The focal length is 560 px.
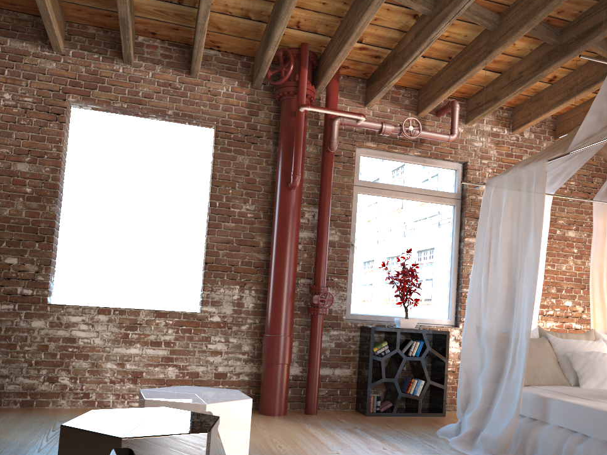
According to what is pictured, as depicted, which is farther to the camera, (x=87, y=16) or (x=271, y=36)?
(x=87, y=16)

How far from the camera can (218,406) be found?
2633 millimetres

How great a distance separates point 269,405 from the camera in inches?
192

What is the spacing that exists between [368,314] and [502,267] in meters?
1.82

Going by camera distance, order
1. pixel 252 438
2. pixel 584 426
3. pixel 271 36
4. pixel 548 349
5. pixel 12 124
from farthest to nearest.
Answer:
pixel 12 124
pixel 271 36
pixel 548 349
pixel 252 438
pixel 584 426

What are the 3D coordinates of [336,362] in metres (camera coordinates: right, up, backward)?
(0.33, -1.33, -5.40)

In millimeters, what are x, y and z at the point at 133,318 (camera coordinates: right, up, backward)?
(-1512, -818, -4985)

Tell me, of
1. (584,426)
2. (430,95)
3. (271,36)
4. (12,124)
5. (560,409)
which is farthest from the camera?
(430,95)

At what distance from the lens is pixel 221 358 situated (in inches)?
202

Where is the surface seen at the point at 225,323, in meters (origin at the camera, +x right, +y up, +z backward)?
(-0.73, -0.90, -5.18)

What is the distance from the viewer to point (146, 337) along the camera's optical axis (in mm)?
4989

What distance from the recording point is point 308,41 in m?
5.20

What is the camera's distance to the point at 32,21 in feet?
16.8

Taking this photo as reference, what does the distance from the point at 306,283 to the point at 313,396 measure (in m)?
1.09

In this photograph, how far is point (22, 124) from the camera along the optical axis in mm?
4981

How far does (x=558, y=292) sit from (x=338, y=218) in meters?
2.74

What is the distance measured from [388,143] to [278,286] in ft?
6.43

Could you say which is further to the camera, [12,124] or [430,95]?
[430,95]

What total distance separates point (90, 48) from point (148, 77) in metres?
0.53

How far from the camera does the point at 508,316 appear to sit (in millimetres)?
4055

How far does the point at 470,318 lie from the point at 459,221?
1.87 metres

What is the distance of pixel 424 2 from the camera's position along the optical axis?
174 inches

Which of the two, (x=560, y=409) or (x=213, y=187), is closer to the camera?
(x=560, y=409)
